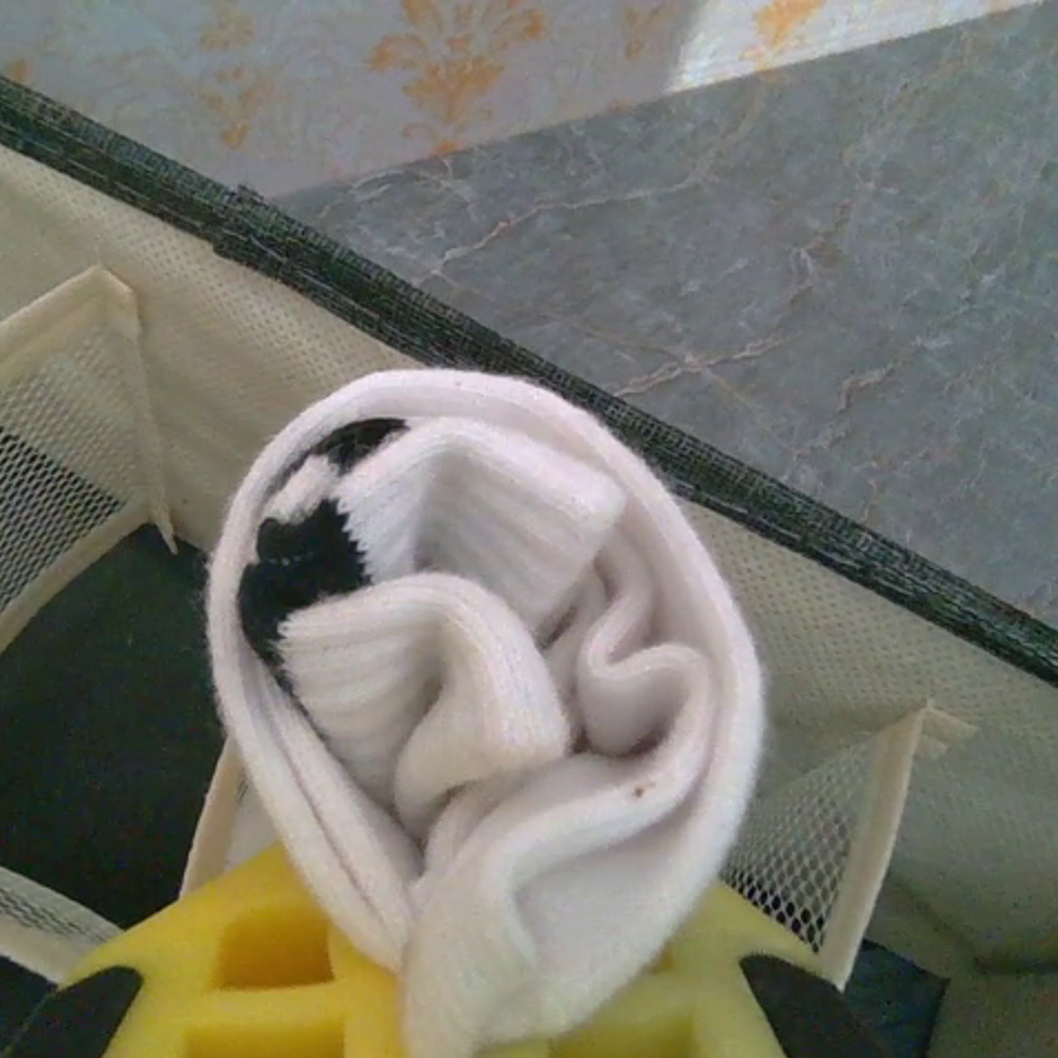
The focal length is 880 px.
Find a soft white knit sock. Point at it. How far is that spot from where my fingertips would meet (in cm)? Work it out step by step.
Where the fingertips would meet: at (463, 857), depth ≈ 9.4 cm
Soft white knit sock: at (486, 666), depth ≈ 6.0 cm
Forward = object depth − fingertip depth = 6.0 − 9.4 = -3.4 cm
Right of the fingertips ≈ 0.1 cm
Down from the fingertips ≈ -2.6 cm
Total distance = √(forward² + right² + down²) = √((-3.4)² + 0.1² + (-2.6)²) = 4.3 cm
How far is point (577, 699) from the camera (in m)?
0.064
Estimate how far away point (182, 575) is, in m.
0.192
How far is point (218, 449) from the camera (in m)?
0.152
